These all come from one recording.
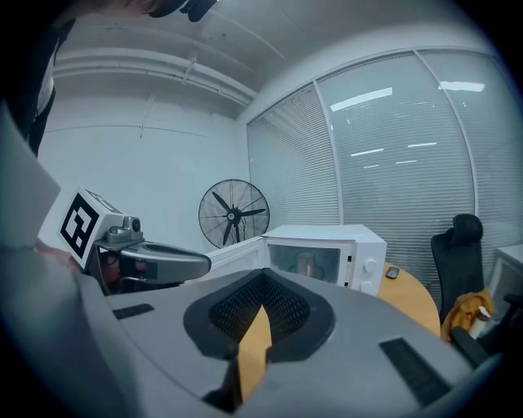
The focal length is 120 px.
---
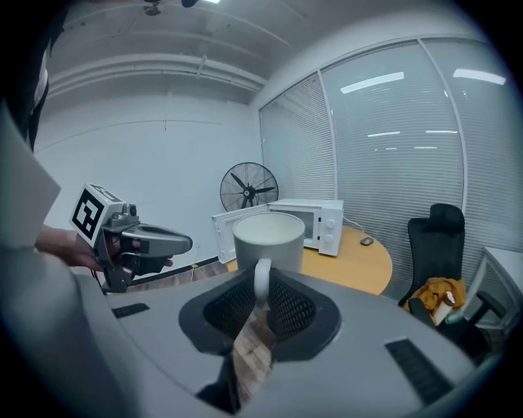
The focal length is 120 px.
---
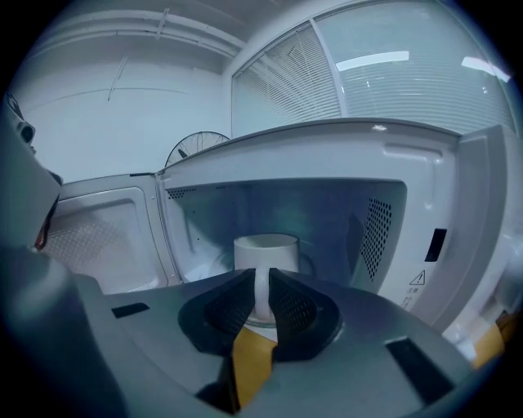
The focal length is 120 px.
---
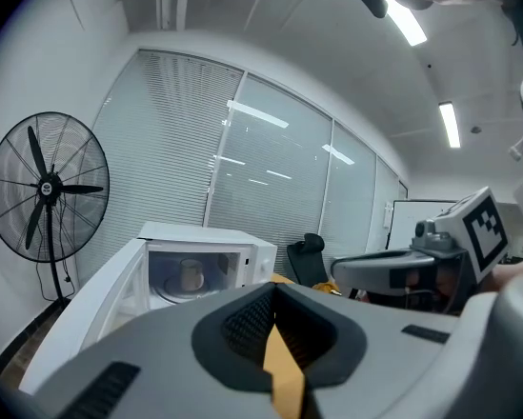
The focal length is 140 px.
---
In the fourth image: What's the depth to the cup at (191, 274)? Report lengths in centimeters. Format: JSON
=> {"answer_cm": 43.4}
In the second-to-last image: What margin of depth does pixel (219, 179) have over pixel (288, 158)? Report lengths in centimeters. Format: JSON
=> {"answer_cm": 3.2}
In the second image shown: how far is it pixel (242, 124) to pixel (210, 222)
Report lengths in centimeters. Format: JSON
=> {"answer_cm": 166.3}
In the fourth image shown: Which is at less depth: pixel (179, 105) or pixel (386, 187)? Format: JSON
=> {"answer": "pixel (179, 105)"}
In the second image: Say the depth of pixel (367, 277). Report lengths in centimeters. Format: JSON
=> {"answer_cm": 38.3}
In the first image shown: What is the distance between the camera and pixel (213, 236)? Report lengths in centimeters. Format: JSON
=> {"answer_cm": 129.7}
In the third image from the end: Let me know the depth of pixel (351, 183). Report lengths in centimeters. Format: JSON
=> {"answer_cm": 93.3}
